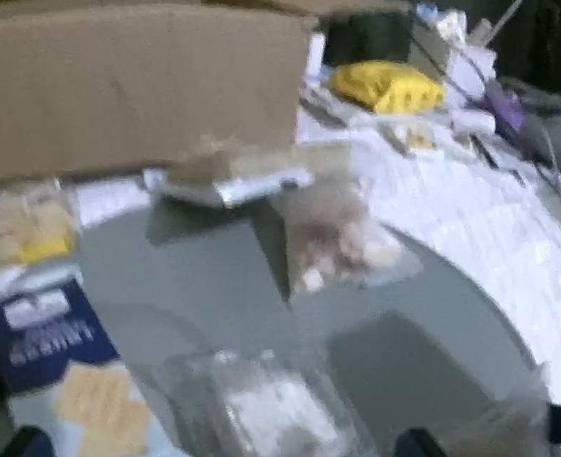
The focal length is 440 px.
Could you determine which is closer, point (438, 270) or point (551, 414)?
point (551, 414)

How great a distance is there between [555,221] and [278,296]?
34.5cm

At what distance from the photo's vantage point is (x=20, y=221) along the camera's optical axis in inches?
8.28

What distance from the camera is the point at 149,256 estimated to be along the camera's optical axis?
24.1cm

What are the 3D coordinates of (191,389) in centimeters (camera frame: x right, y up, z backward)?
(-3.8, -6.8, -17.4)

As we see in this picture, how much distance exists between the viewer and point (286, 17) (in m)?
0.29

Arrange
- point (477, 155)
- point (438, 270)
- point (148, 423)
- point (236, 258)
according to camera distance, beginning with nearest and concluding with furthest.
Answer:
point (148, 423), point (236, 258), point (438, 270), point (477, 155)

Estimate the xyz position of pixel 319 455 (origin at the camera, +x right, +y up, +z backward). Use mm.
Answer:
(15, -73, -128)

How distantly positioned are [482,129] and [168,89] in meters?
0.42

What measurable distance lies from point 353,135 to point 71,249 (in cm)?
31.9

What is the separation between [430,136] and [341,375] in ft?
1.13

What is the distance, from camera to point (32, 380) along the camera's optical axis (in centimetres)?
14.0

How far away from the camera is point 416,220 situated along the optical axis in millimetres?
336

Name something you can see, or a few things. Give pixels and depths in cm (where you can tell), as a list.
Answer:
- clear plastic snack pack (280, 451)
- open cardboard box (117, 82): 25.6 cm
- grey glass disc (421, 352)
- blue cracker box (74, 366): 15.1 cm

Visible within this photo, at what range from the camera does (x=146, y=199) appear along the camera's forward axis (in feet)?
0.95

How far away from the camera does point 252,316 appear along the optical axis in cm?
21.7

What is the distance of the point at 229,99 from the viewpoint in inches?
11.84

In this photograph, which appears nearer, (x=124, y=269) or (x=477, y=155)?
(x=124, y=269)
